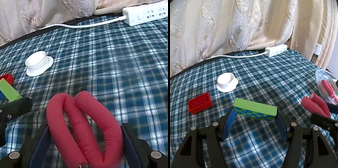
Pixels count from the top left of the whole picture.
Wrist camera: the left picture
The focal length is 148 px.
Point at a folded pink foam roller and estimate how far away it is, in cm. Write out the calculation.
Pixel: (85, 130)
Edge pixels: (55, 145), (115, 119)
Span in pixels = sqrt((115 - 55)**2 + (145 - 119)**2) = 65 px
Physical span ~ 5.1 cm
Depth = focal length * physical span / span in pixels = 148 * 5.1 / 65 = 11.6 cm
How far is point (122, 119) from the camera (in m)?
0.174
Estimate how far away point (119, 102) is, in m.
0.192
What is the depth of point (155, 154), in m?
0.075
